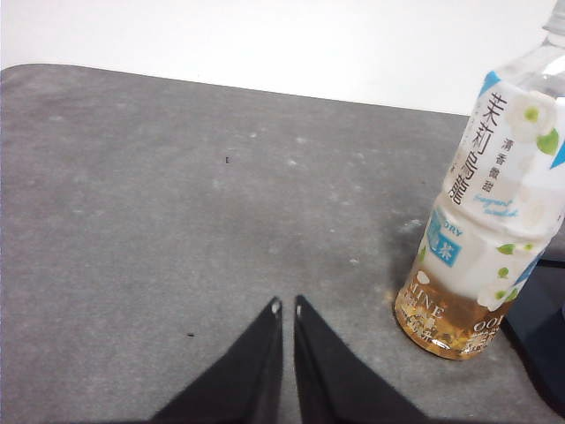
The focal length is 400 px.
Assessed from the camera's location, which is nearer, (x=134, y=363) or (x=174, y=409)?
(x=174, y=409)

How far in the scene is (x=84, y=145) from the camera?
0.44 metres

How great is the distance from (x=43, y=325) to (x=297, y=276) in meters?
0.17

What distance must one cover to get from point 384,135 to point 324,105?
132mm

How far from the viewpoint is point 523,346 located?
0.913ft

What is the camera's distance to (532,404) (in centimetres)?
24.6

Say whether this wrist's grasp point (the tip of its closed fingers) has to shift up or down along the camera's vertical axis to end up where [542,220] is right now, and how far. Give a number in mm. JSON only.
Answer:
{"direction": "up", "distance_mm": 26}

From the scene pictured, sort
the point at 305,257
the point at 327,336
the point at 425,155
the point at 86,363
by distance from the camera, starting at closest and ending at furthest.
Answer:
the point at 327,336 → the point at 86,363 → the point at 305,257 → the point at 425,155

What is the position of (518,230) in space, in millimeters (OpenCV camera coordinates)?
(114, 9, 200)

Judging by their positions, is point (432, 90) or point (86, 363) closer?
point (86, 363)

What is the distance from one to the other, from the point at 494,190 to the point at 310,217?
0.20 meters

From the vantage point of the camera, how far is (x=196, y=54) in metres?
0.66

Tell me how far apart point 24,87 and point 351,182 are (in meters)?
0.47

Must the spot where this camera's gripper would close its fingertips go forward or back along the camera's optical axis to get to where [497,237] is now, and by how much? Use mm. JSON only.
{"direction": "forward", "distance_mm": 82}

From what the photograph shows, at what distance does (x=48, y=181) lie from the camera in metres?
0.37

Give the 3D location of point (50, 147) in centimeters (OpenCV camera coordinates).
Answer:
(-25.1, -6.8, 42.5)

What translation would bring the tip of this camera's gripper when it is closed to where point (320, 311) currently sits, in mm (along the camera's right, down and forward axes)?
(21, 41, 162)

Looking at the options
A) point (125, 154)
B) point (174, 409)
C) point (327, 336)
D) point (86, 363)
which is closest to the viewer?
point (174, 409)

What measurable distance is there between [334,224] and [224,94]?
0.37m

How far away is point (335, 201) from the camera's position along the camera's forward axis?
0.41 metres

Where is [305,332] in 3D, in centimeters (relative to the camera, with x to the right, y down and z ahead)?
(0.4, 2.9, 9.6)

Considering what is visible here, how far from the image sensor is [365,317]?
28.6 cm

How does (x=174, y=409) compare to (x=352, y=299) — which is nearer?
(x=174, y=409)

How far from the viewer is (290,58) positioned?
0.66 m

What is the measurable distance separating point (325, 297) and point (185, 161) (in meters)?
0.23

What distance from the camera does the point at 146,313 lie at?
263 mm

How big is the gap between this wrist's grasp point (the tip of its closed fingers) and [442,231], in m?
0.14
